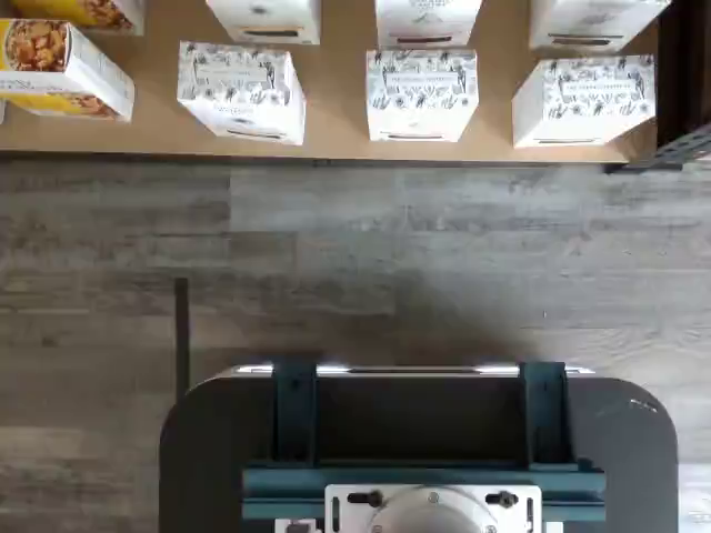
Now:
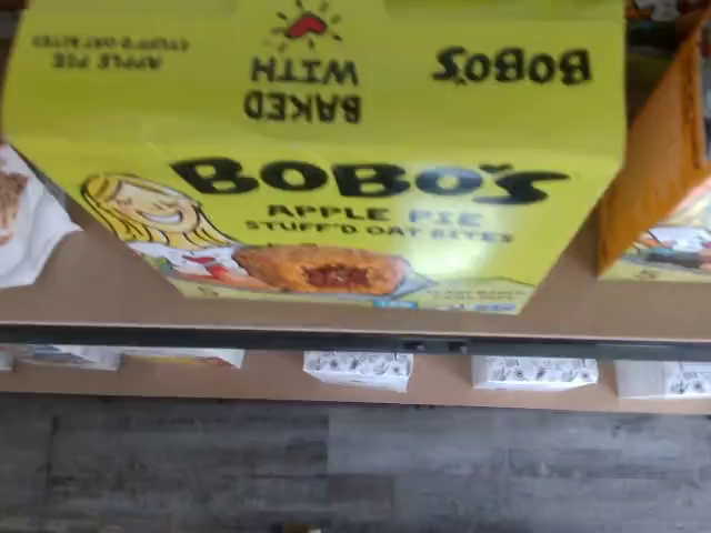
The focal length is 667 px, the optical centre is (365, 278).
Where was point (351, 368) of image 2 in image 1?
[227, 97]
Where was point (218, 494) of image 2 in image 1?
[121, 252]
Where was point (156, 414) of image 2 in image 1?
[52, 175]
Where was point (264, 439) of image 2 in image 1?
[165, 199]
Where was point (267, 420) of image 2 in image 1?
[167, 180]
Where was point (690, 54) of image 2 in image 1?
out of view
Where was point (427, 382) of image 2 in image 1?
[324, 135]
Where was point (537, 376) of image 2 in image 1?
[417, 104]
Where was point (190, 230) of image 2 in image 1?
out of view
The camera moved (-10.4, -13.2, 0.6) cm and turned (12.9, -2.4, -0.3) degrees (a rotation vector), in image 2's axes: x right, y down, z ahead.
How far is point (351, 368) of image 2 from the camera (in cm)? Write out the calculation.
Match in image 1: (227, 97)
Lens distortion: small
Without the rotation = (227, 97) rotated by (-12.9, 2.4, 0.3) degrees = (261, 252)
Parallax in y = 252 - 368 = -116 px
Pixels from centre = 252 - 278 = -26 px
Depth = (focal length * move down - pixels from centre * move ahead) / parallax = (667 * (-13.2) - (-26) * 0.6) / (-116) = (-8804.4 - (-15.6)) / (-116) = -8788.8 / (-116) = 75.8 cm
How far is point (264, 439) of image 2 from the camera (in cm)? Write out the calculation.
Match in image 1: (165, 199)
Lens distortion: small
Without the rotation = (165, 199) rotated by (-12.9, 2.4, 0.3) degrees = (195, 349)
Parallax in y = 349 - 439 = -90 px
Pixels from centre = 349 - 278 = 71 px
Depth = (focal length * move down - pixels from centre * move ahead) / parallax = (667 * (-13.2) - 71 * 0.6) / (-90) = (-8804.4 - 42.6) / (-90) = -8847 / (-90) = 98.3 cm
